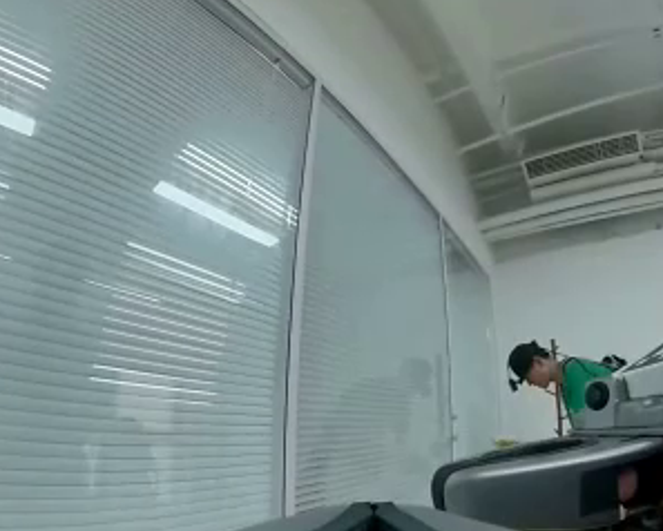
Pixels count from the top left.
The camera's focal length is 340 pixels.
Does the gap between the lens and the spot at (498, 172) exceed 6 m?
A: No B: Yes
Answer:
A
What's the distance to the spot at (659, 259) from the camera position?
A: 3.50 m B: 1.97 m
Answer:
B
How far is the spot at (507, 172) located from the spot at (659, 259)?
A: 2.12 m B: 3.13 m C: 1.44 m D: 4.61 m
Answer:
C
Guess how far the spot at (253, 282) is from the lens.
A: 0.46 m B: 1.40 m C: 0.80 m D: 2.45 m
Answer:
C
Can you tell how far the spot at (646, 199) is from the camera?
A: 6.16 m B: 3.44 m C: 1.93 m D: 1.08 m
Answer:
C
